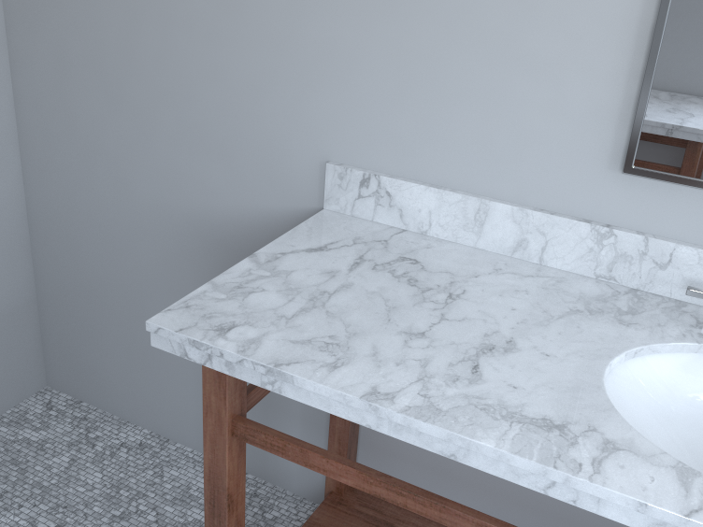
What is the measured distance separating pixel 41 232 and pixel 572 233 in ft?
5.07

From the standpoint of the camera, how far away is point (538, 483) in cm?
114

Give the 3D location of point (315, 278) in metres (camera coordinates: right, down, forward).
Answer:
(-0.07, 0.03, 1.57)

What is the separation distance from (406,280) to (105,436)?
1309 millimetres

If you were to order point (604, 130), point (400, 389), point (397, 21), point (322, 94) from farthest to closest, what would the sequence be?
point (322, 94) > point (397, 21) > point (604, 130) > point (400, 389)

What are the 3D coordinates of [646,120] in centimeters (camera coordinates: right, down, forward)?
(52, -25, 149)

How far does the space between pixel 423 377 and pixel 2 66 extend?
5.11ft

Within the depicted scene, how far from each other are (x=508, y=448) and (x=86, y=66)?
150 cm

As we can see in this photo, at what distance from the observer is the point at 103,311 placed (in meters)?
2.40

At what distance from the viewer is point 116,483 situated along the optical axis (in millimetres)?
2278

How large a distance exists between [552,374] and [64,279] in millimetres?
1616

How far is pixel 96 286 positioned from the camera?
2.37 metres

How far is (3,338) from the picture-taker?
2441 mm

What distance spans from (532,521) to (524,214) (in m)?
0.76

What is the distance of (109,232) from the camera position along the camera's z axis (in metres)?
2.27

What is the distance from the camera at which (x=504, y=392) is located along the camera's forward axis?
1266mm

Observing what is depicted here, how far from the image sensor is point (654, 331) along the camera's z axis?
4.84ft

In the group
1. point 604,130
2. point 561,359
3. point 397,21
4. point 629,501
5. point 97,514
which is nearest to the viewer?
point 629,501

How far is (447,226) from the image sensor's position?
176 centimetres

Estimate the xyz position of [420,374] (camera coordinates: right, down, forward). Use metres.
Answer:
(0.11, 0.17, 1.30)

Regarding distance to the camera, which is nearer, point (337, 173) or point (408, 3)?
point (408, 3)
